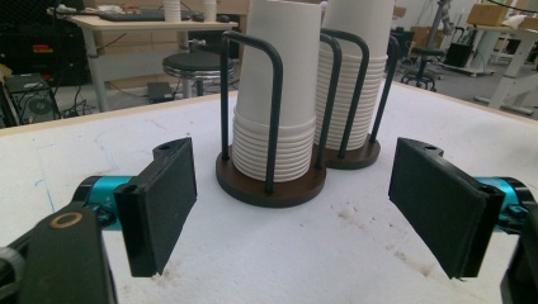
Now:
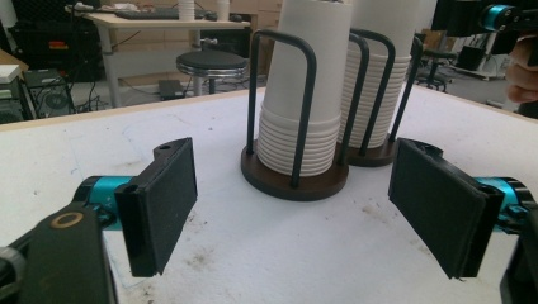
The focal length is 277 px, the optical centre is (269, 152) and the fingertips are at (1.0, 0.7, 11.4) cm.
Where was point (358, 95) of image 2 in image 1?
[333, 97]
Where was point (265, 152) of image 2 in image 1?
[240, 158]
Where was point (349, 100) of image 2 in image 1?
[324, 102]
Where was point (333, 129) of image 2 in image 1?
[307, 133]
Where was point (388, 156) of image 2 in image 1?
[368, 158]
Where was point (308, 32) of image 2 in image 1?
[275, 34]
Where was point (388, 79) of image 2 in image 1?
[364, 80]
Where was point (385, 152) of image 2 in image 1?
[365, 154]
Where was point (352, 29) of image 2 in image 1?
[323, 30]
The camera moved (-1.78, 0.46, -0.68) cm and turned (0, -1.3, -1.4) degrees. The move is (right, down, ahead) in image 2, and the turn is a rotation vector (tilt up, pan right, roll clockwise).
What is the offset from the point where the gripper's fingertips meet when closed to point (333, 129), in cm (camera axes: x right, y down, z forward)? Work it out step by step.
In image 1: (307, 133)
Lens distortion: small
Without the rotation = (307, 133) rotated by (0, 1.3, 1.4) degrees = (314, 134)
Disparity in x = 314 - 333 = -19 px
Pixels from centre = 314 - 269 = 45 px
Depth = (focal length * move right - pixels from centre * move ahead) / disparity = (277 * (-1.78) - 45 * (-0.68)) / (-19) = (-493.06 - (-30.6)) / (-19) = -462.46 / (-19) = 24.3 cm
Right of the camera = (x - centre x) * depth / focal length = (333 - 269) * 24.3 / 277 = 5.6 cm
Down from the camera = (y - centre y) * depth / focal length = (129 - 152) * 24.3 / 277 = -2.0 cm
From the fingertips = (right, down, depth) - fingertips = (5.6, -2.0, 24.3) - (1.0, 0.7, 11.4) = (4.6, -2.7, 12.9) cm
Between the fingers? no
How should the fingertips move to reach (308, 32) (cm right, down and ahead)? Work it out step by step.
In image 1: (275, 34)
Lens distortion: small
Without the rotation = (275, 34) rotated by (0, 1.3, 1.4) degrees = (284, 34)
Disparity in x = 284 - 308 = -24 px
Pixels from centre = 284 - 269 = 15 px
Depth = (focal length * move right - pixels from centre * move ahead) / disparity = (277 * (-1.78) - 15 * (-0.68)) / (-24) = (-493.06 - (-10.2)) / (-24) = -482.86 / (-24) = 20.1 cm
Right of the camera = (x - centre x) * depth / focal length = (308 - 269) * 20.1 / 277 = 2.8 cm
Down from the camera = (y - centre y) * depth / focal length = (32 - 152) * 20.1 / 277 = -8.7 cm
From the fingertips = (right, down, depth) - fingertips = (2.8, -8.7, 20.1) - (1.0, 0.7, 11.4) = (1.8, -9.4, 8.7) cm
Between the fingers? no
